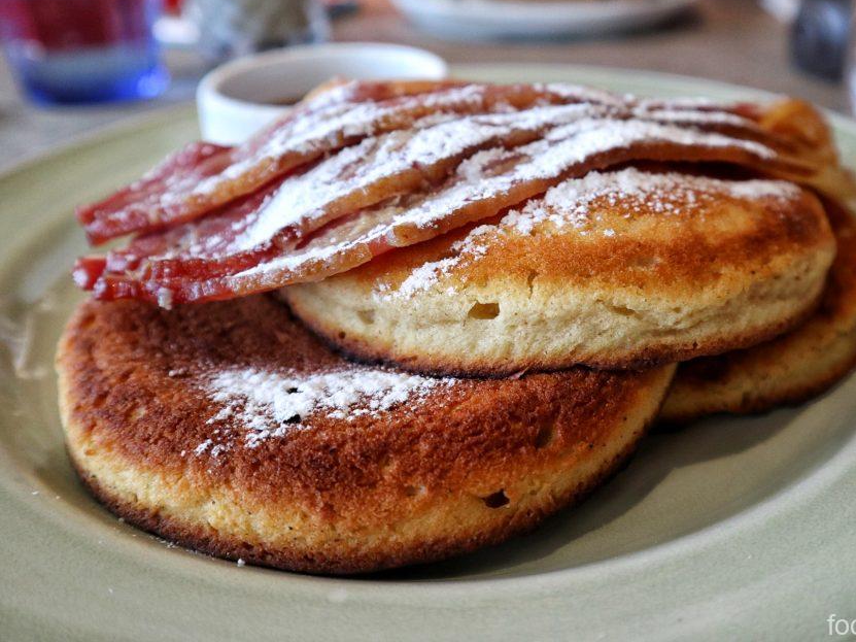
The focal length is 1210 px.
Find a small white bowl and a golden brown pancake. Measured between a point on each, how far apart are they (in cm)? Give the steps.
Small white bowl: pixel (294, 78), depth ≈ 36.9 cm
Golden brown pancake: pixel (322, 440), depth ≈ 20.7 cm
Difference in the image plane ≈ 9.1 cm
Depth difference = 36.9 - 20.7 = 16.2 cm
Total distance = sqrt(difference in the image plane^2 + depth difference^2) = sqrt(9.1^2 + 16.2^2) = 18.6 cm
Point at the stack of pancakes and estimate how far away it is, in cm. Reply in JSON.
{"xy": [450, 332], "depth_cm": 22.2}
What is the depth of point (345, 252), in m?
0.220
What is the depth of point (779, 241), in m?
0.235
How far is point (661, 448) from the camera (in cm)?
23.5
